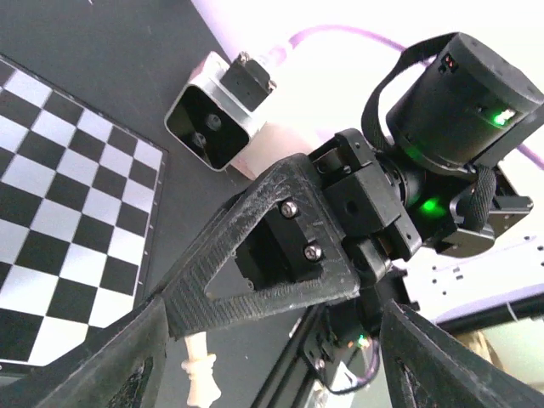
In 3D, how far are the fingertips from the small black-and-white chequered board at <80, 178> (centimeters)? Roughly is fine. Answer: roughly 29 cm
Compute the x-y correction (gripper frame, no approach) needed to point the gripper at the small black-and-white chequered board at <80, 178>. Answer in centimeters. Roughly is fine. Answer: 19 cm left, 4 cm down
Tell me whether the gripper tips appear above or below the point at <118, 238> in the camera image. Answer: below
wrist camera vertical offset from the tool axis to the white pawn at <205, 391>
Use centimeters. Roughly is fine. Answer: 4 cm down
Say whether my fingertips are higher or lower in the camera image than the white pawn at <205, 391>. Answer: higher
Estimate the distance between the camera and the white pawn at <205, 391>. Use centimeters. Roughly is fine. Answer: roughly 12 cm
